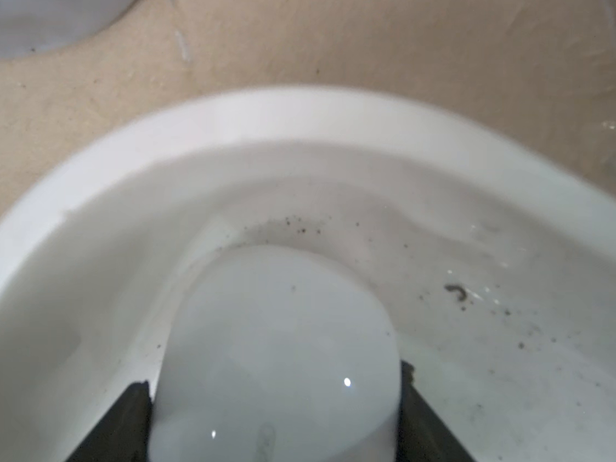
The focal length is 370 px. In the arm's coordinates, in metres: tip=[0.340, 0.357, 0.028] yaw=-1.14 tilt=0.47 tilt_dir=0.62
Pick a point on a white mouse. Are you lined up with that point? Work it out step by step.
White mouse: at (277, 395)
Where the gripper would land: (272, 407)
Offset right in the image ~ 0.003 m
Offset up in the image ~ 0.013 m
Image right, in the arm's axes = (cos(yaw), sin(yaw)) = (cos(-1.14), sin(-1.14)) = (0.418, -0.909)
Image up, in the arm's axes = (-sin(yaw), cos(yaw)) = (0.909, 0.418)
Move = offset right * image right + offset up * image up = 0.003 * (0.418, -0.909) + 0.013 * (0.909, 0.418) = (0.013, 0.003) m
Goal = tip + move = (0.340, 0.357) + (0.013, 0.003) = (0.353, 0.360) m
Length of the move = sqrt(0.013**2 + 0.003**2) = 0.013 m
Lined up (within 0.02 m)? 0.013 < 0.02, so yes
